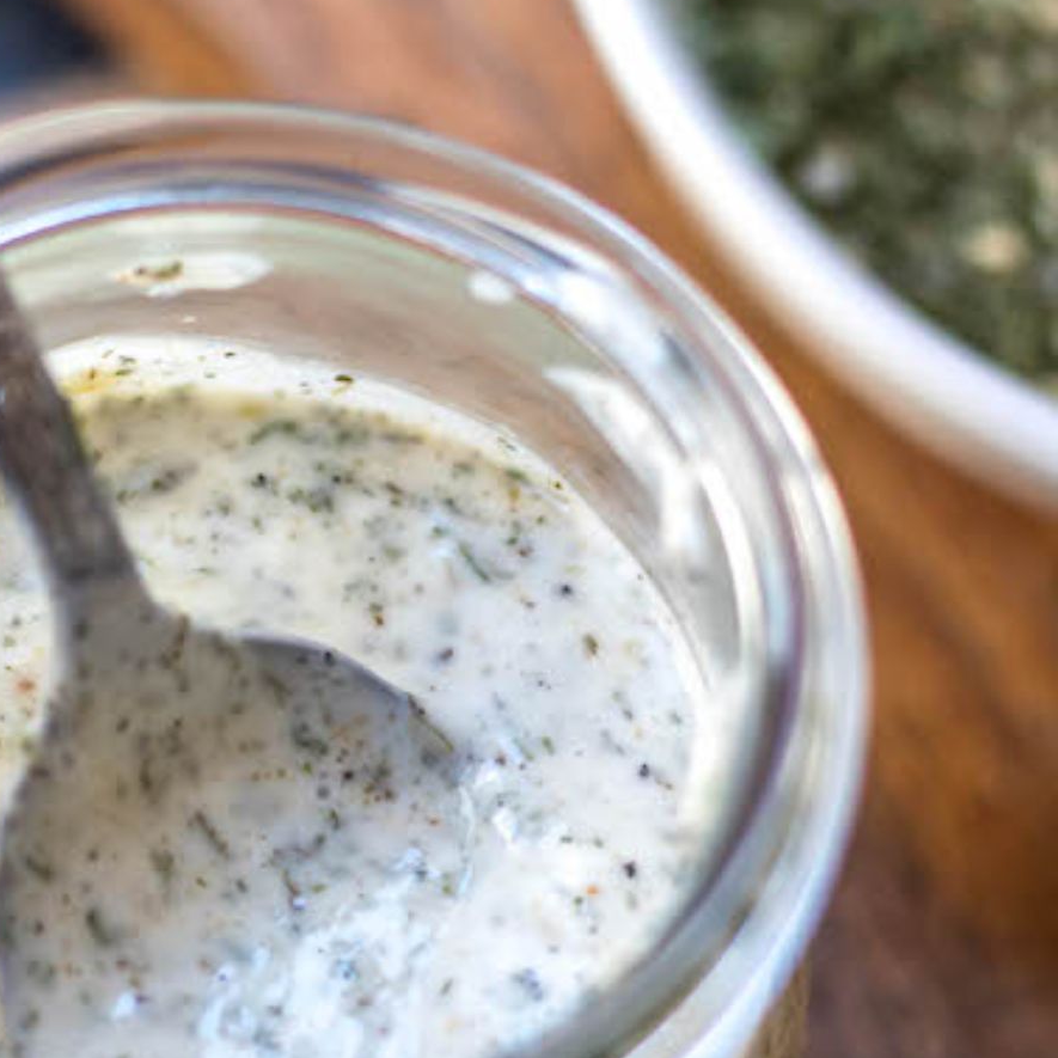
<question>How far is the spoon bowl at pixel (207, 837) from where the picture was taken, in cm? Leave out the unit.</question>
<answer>28.0</answer>
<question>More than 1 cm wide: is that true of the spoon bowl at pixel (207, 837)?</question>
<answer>Yes.</answer>
